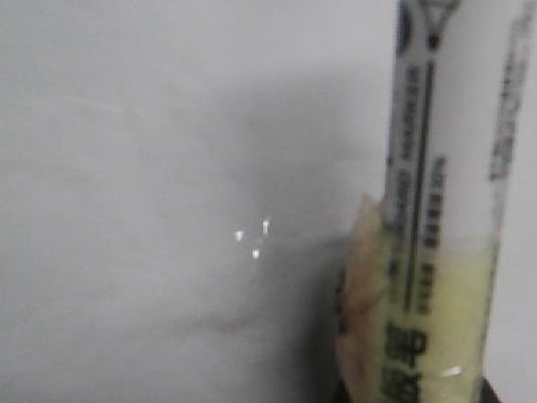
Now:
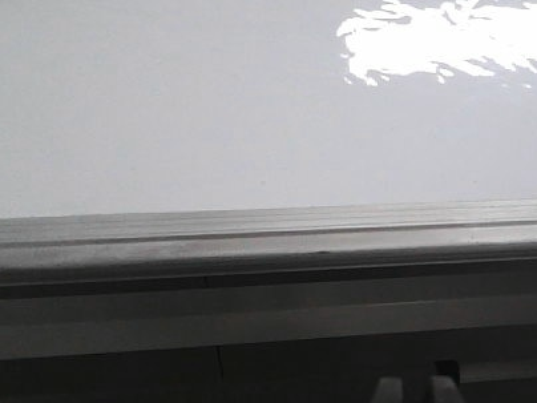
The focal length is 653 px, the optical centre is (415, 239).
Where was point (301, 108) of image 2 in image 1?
out of view
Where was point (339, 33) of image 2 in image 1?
out of view
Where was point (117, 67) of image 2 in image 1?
out of view
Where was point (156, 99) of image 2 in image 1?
out of view
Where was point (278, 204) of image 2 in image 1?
out of view
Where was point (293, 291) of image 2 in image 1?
out of view
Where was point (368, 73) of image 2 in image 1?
out of view
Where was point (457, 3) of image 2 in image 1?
out of view
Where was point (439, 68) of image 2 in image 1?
out of view
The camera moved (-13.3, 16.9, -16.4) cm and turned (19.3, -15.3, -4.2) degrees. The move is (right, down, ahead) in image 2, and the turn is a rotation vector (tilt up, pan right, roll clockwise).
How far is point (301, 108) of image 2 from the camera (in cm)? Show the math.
Same point in image 1: out of view, so can't triangulate
Depth ~ 25.1 cm
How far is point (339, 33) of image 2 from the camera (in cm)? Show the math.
Same point in image 1: out of view, so can't triangulate
Depth ~ 25.7 cm
